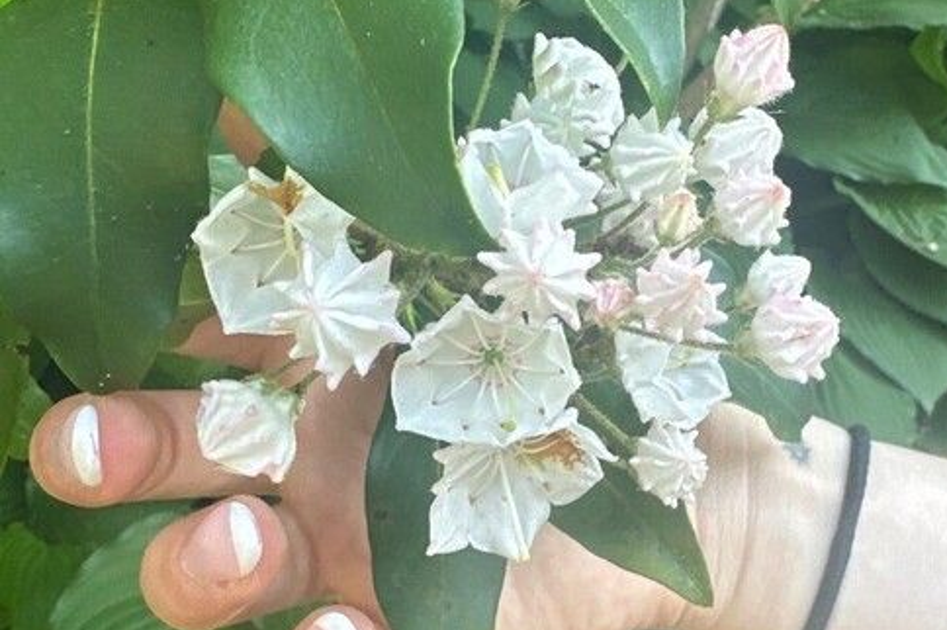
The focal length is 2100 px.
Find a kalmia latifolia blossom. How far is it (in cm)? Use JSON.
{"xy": [541, 300], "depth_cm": 36.6}
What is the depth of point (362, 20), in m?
0.33
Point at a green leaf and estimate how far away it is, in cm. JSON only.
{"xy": [421, 580], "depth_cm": 41.0}
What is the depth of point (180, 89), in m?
0.37
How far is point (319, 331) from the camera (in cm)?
36.9
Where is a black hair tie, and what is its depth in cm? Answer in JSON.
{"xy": [834, 556], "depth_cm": 50.8}
